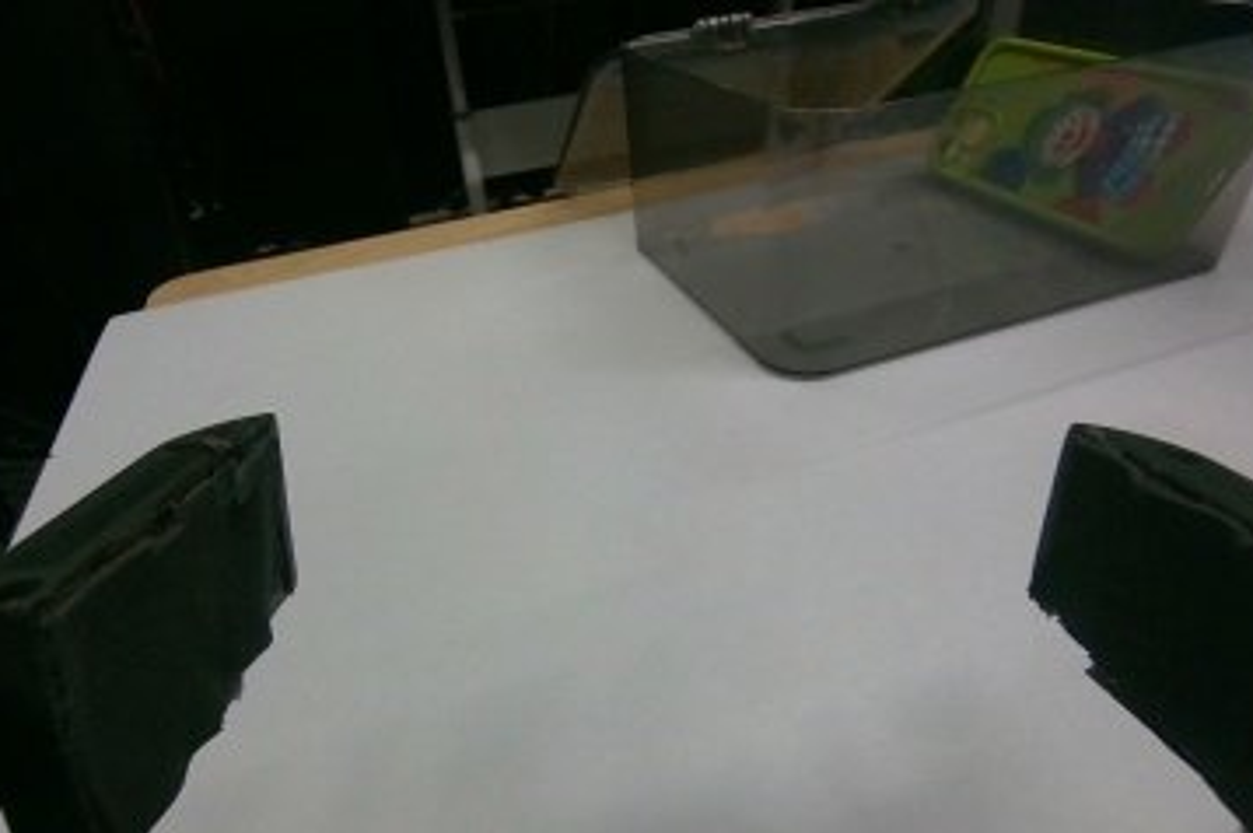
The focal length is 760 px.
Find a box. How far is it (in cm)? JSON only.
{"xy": [932, 166], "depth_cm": 25.1}
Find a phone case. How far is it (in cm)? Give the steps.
Position in the image: (1104, 141)
Endpoints: (1082, 231), (1114, 59)
Span in pixels = √((1114 − 1082)² + (231 − 59)²) = 175 px
Real span ≈ 6.1 cm
Depth = focal length × real span ÷ span in pixels = 760 × 6.1 ÷ 175 = 26.5 cm
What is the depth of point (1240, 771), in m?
0.067
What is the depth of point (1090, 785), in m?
0.157
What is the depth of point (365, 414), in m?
0.295
